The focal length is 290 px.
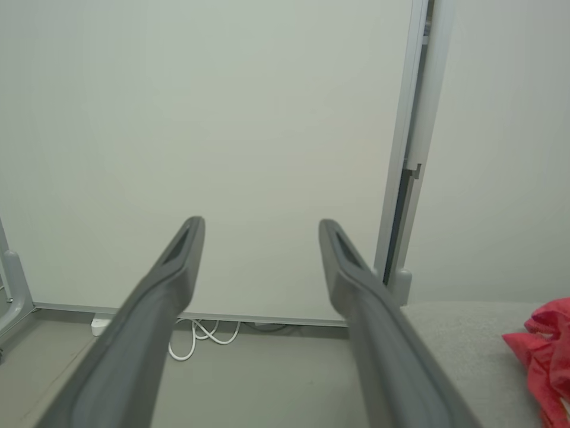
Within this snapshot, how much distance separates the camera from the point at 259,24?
54.7 cm

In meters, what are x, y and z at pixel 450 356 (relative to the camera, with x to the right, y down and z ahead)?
(0.187, 0.162, 0.338)

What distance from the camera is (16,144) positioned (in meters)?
0.620

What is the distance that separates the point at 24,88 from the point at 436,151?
2.979ft

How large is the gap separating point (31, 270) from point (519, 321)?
3.493 ft

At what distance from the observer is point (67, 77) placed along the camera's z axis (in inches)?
22.60

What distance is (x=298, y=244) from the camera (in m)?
0.706

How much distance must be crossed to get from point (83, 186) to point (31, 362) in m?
0.475

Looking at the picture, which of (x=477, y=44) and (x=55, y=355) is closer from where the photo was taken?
(x=477, y=44)

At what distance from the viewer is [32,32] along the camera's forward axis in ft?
1.780

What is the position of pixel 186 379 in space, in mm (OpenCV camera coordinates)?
(-236, 397, 673)

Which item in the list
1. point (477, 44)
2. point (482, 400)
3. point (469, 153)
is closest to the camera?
point (482, 400)

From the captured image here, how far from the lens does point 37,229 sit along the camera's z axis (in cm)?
69.4

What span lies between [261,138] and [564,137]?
2.088ft

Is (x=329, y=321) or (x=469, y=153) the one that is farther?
(x=329, y=321)

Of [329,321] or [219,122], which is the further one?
[329,321]

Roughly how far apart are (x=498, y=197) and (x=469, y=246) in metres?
0.128

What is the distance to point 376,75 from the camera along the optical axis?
58.1cm

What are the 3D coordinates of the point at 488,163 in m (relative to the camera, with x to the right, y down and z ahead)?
(0.432, -0.108, 0.639)

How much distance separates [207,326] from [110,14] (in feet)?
2.626

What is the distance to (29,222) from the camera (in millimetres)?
687

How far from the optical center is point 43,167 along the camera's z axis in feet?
2.095

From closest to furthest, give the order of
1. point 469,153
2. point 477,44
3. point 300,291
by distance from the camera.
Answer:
point 477,44
point 469,153
point 300,291
